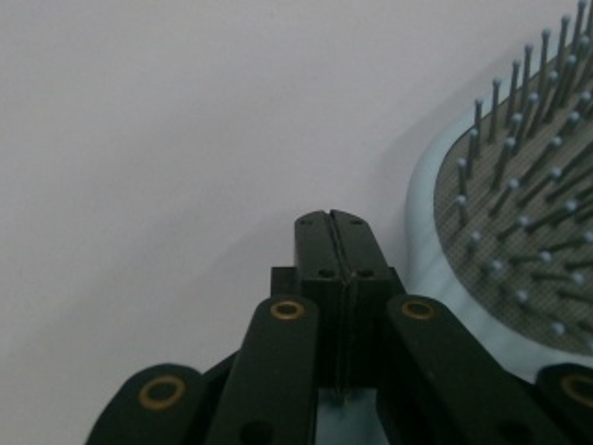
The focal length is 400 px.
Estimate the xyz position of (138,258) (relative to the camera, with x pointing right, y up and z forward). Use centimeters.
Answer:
(-4.7, -1.1, 11.8)

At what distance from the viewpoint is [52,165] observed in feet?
0.44

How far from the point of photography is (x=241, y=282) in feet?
0.37

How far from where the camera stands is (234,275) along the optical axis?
0.11 meters

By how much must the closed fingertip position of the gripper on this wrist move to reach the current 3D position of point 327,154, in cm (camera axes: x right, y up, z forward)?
(0.2, 2.8, 1.3)

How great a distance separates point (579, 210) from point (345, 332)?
6.3 centimetres

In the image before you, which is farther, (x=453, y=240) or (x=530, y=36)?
(x=530, y=36)

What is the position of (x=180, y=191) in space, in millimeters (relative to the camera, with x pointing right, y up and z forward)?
(-37, 10, 125)

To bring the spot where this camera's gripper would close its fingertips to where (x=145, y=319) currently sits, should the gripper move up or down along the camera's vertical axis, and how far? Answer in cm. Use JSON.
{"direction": "down", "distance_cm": 2.1}

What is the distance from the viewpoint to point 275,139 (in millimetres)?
129

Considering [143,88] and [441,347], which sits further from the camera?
[143,88]

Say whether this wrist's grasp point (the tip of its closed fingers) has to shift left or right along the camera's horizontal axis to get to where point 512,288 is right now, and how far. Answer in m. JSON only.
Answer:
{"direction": "right", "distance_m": 0.042}

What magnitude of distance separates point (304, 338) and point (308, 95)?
0.09m

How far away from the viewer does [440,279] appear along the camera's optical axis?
0.307 ft

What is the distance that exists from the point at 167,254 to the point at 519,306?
0.303 ft

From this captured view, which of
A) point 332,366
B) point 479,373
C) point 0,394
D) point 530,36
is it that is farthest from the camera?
point 530,36

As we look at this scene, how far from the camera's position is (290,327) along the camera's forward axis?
6.9 cm

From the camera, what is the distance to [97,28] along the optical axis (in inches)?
6.18

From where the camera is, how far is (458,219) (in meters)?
0.10

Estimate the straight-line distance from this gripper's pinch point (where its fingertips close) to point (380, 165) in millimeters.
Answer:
31

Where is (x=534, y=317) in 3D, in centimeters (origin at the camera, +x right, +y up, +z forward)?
(5.2, -2.1, 8.9)

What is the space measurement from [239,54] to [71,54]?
0.223 ft

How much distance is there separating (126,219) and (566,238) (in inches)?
4.68

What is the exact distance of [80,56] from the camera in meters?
0.15

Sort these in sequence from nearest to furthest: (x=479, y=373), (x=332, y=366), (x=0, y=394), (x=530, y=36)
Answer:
(x=479, y=373) → (x=332, y=366) → (x=0, y=394) → (x=530, y=36)
